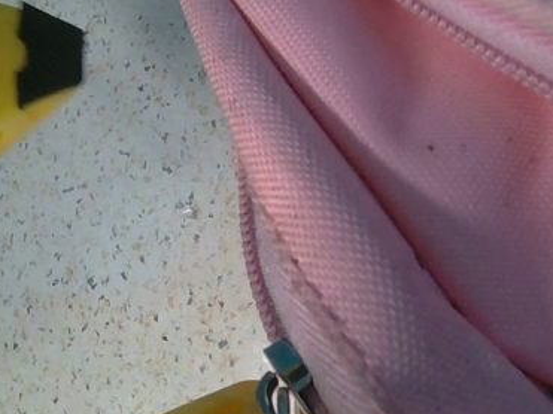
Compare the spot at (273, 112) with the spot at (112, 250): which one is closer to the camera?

The spot at (273, 112)

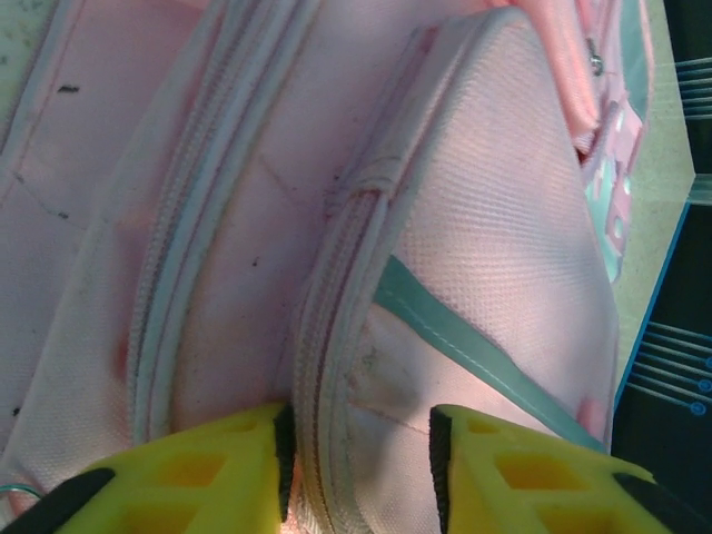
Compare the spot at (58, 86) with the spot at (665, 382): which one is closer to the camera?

The spot at (58, 86)

